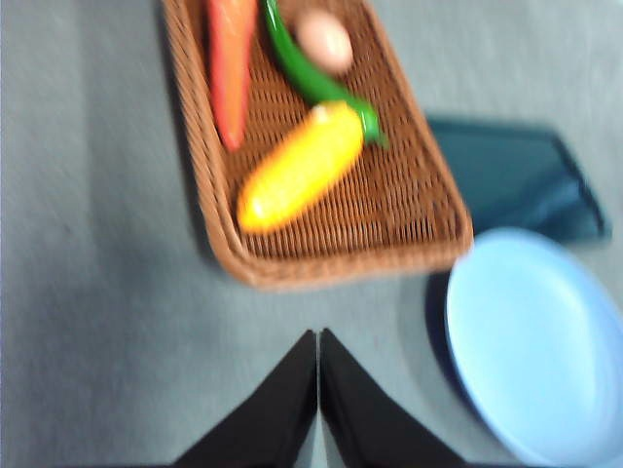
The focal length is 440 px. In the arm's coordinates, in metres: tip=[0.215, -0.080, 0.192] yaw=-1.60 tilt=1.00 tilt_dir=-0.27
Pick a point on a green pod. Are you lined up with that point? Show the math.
Green pod: pixel (307, 74)
Where the gripper would land, going straight down: (215, 444)
Gap right in the image ≈ 0.032 m
Gap up in the image ≈ 0.286 m
Image right, in the arm's axes = (cos(yaw), sin(yaw)) = (cos(-1.60), sin(-1.60)) = (-0.029, -1.000)
Image up, in the arm's axes = (-sin(yaw), cos(yaw)) = (1.000, -0.029)
Move = gap right * image right + gap up * image up = 0.032 * (-0.029, -1.000) + 0.286 * (1.000, -0.029) = (0.285, -0.040) m
Target = tip + move = (0.215, -0.080) + (0.285, -0.040) = (0.500, -0.120) m
Distance to move = sqrt(0.285^2 + (-0.040)^2) = 0.288 m
Lined up (within 0.02 m)? 0.288 >= 0.02, so no
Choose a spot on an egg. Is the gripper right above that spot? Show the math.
Egg: pixel (325, 40)
Where the gripper would land, going straight down: (215, 444)
Gap right in the image ≈ 0.045 m
Gap up in the image ≈ 0.323 m
Image right, in the arm's axes = (cos(yaw), sin(yaw)) = (cos(-1.60), sin(-1.60)) = (-0.029, -1.000)
Image up, in the arm's axes = (-sin(yaw), cos(yaw)) = (1.000, -0.029)
Move = gap right * image right + gap up * image up = 0.045 * (-0.029, -1.000) + 0.323 * (1.000, -0.029) = (0.322, -0.054) m
Target = tip + move = (0.215, -0.080) + (0.322, -0.054) = (0.537, -0.134) m
Distance to move = sqrt(0.322^2 + (-0.054)^2) = 0.326 m
Lined up (within 0.02 m)? 0.326 >= 0.02, so no
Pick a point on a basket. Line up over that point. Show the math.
Basket: pixel (321, 268)
Where the gripper would land, going straight down: (215, 444)
Gap right in the image ≈ 0.039 m
Gap up in the image ≈ 0.087 m
Image right, in the arm's axes = (cos(yaw), sin(yaw)) = (cos(-1.60), sin(-1.60)) = (-0.029, -1.000)
Image up, in the arm's axes = (-sin(yaw), cos(yaw)) = (1.000, -0.029)
Move = gap right * image right + gap up * image up = 0.039 * (-0.029, -1.000) + 0.087 * (1.000, -0.029) = (0.086, -0.042) m
Target = tip + move = (0.215, -0.080) + (0.086, -0.042) = (0.301, -0.122) m
Distance to move = sqrt(0.086^2 + (-0.042)^2) = 0.096 m
Lined up already (within 0.02 m)? 0.096 >= 0.02, so no
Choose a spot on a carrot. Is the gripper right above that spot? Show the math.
Carrot: pixel (232, 58)
Where the gripper would land, going straight down: (215, 444)
Gap right in the image ≈ -0.033 m (as if seen from straight overhead; perspective puts the point's pixel right of the landing spot)
Gap up in the image ≈ 0.257 m
Image right, in the arm's axes = (cos(yaw), sin(yaw)) = (cos(-1.60), sin(-1.60)) = (-0.029, -1.000)
Image up, in the arm's axes = (-sin(yaw), cos(yaw)) = (1.000, -0.029)
Move = gap right * image right + gap up * image up = -0.033 * (-0.029, -1.000) + 0.257 * (1.000, -0.029) = (0.258, 0.026) m
Target = tip + move = (0.215, -0.080) + (0.258, 0.026) = (0.473, -0.054) m
Distance to move = sqrt(0.258^2 + 0.026^2) = 0.259 m
Lined up (within 0.02 m)? 0.259 >= 0.02, so no
